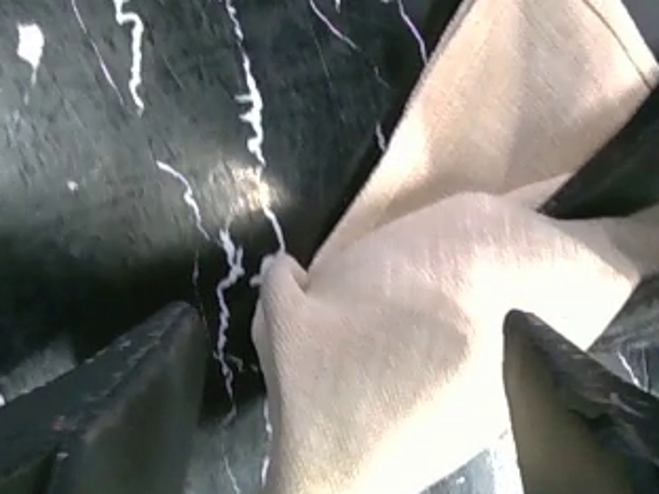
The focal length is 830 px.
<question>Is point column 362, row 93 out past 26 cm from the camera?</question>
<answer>Nope.</answer>
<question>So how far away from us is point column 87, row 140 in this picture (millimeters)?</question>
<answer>Around 155 mm.</answer>
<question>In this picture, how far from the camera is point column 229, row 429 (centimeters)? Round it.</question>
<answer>Around 19 cm.</answer>
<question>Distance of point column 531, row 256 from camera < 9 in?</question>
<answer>Yep.</answer>
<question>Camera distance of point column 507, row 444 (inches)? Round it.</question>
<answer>Around 10 in.</answer>
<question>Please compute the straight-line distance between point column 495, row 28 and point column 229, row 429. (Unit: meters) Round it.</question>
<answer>Around 0.12 m.</answer>
